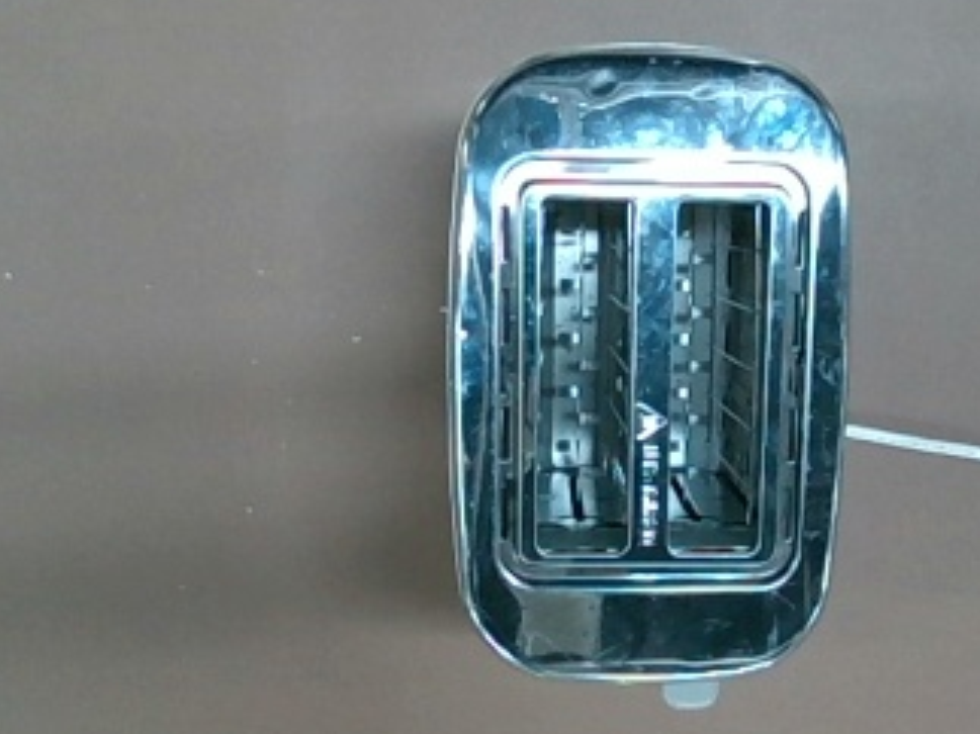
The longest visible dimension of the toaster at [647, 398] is 24.2 centimetres.
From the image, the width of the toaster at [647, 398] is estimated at 15.2 centimetres.
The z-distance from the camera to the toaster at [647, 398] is 45.0 centimetres.
